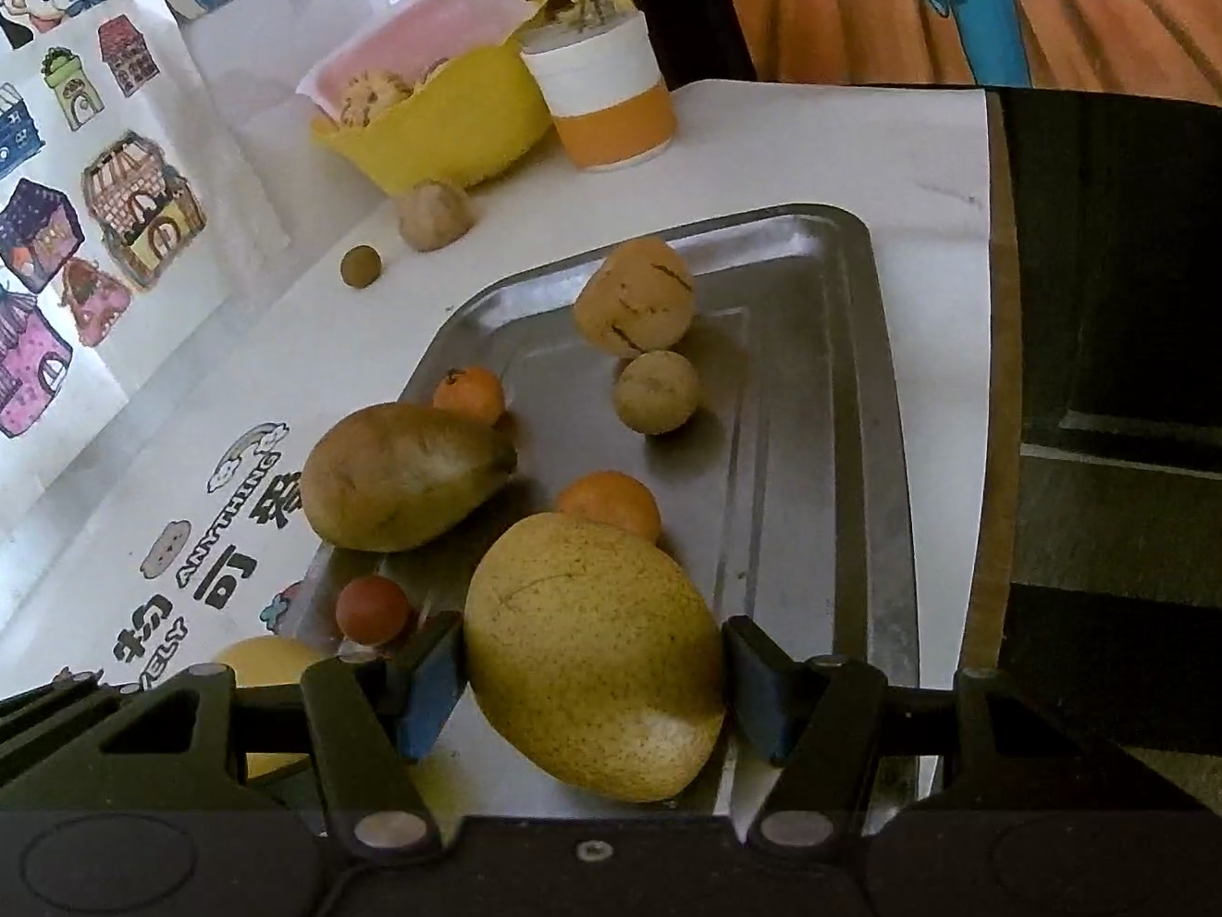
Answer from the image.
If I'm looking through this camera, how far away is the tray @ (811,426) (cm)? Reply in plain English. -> From the lens, the tray @ (811,426) is about 21.1 cm away.
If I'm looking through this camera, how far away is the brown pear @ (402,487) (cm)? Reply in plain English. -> From the lens, the brown pear @ (402,487) is about 21.6 cm away.
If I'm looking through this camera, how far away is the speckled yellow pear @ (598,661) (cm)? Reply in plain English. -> From the lens, the speckled yellow pear @ (598,661) is about 11.3 cm away.
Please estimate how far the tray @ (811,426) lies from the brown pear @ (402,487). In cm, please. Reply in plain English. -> Measured in 3D, the distance from the tray @ (811,426) to the brown pear @ (402,487) is 13.1 cm.
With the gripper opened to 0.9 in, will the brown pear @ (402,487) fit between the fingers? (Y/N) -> N
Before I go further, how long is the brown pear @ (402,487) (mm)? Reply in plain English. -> Tip to tip, the brown pear @ (402,487) measures about 77 mm.
